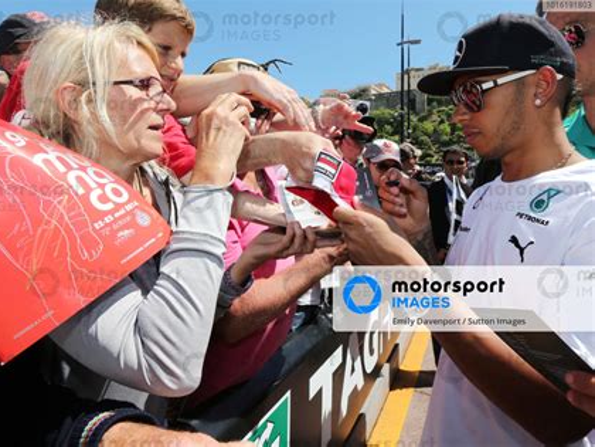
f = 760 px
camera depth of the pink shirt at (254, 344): 145.3 centimetres
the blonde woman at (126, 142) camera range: 121.4 centimetres
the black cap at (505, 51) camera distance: 134.9 centimetres
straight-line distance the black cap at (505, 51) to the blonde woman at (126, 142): 68.1 centimetres
